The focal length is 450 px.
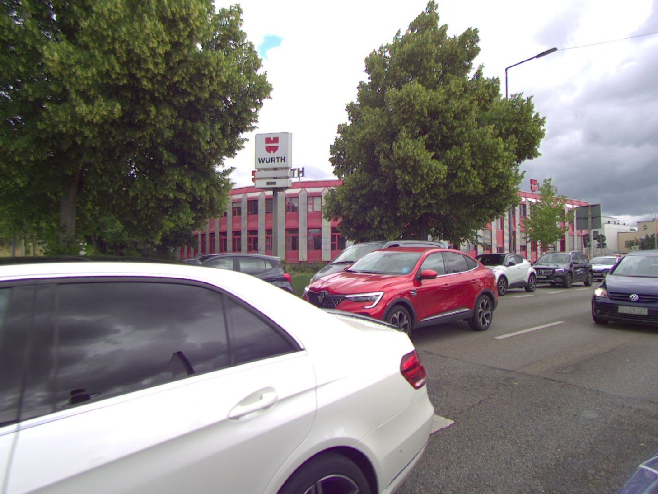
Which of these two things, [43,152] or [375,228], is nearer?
[43,152]

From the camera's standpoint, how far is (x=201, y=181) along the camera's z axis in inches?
460

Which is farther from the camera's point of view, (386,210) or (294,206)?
(294,206)

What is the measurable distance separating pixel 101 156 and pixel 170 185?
1785 mm

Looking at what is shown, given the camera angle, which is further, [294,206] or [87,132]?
[294,206]

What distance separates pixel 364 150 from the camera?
64.8ft

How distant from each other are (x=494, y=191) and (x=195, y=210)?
481 inches

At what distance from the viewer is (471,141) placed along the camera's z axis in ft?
57.8

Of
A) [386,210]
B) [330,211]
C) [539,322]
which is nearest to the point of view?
[539,322]

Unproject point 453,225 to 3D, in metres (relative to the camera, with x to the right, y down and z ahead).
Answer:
(5.55, -0.92, 20.59)

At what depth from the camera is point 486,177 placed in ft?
59.3

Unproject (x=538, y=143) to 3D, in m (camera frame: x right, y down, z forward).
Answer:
(8.91, -4.29, 19.95)

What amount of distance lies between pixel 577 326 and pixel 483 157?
9650 millimetres

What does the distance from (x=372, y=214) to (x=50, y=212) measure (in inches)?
464

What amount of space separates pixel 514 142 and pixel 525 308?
28.5ft

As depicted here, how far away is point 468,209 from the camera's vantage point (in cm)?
2154

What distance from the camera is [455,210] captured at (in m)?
19.5

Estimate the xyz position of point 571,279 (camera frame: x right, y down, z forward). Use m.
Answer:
(10.72, 1.39, 20.88)

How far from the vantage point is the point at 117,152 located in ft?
33.0

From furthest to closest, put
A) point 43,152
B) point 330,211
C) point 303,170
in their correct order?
point 303,170 → point 330,211 → point 43,152

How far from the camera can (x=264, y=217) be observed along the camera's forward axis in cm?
4170

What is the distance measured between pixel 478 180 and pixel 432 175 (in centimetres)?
246

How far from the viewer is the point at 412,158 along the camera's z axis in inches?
641
